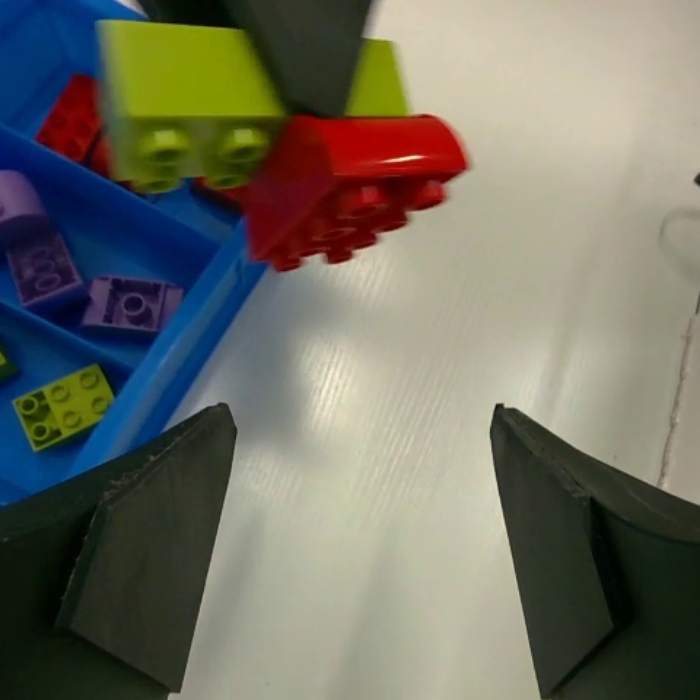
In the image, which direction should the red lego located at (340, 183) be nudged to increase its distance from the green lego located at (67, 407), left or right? Right.
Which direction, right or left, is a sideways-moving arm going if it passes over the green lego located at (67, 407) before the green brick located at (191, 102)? Right.
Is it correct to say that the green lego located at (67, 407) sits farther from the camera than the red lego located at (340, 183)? Yes.
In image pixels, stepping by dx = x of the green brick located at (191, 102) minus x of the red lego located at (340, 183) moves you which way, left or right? Left.
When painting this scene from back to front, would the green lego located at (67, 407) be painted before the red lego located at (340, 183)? Yes.
